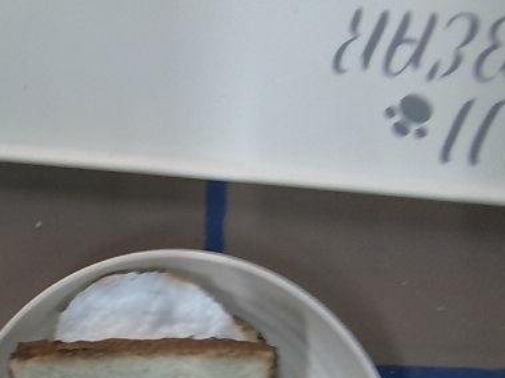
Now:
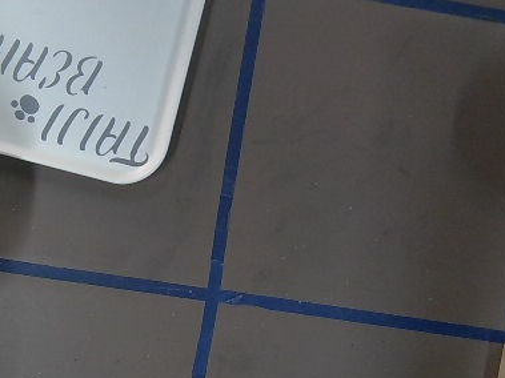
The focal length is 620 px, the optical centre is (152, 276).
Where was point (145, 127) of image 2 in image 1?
out of view
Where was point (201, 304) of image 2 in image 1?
out of view
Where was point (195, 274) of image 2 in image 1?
out of view
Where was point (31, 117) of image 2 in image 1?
[421, 129]
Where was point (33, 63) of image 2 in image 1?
[416, 42]
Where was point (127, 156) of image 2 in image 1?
out of view
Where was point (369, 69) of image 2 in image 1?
out of view
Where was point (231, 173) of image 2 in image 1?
out of view
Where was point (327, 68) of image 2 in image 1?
out of view
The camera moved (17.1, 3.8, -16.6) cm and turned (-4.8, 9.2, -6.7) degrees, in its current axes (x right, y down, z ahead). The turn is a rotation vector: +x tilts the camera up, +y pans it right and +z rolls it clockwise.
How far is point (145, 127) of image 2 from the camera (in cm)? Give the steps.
Same point in image 1: out of view, so can't triangulate
Estimated depth ~ 45.7 cm
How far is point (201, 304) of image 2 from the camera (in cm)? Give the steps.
Same point in image 1: out of view, so can't triangulate
Estimated depth ~ 47.1 cm
